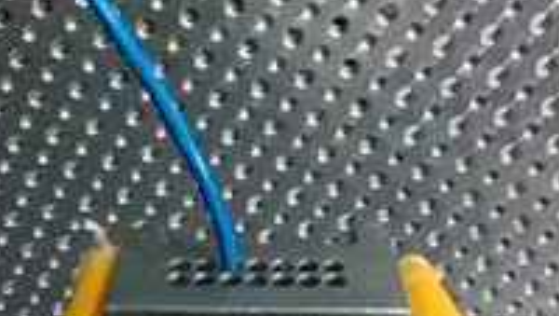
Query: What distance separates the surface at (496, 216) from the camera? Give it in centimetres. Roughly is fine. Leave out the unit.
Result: 41
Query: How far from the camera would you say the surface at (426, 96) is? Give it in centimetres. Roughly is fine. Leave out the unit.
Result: 37
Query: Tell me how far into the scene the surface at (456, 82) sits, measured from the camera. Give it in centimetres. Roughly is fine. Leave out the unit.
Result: 37
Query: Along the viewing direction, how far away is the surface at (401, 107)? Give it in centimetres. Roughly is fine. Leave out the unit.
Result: 38
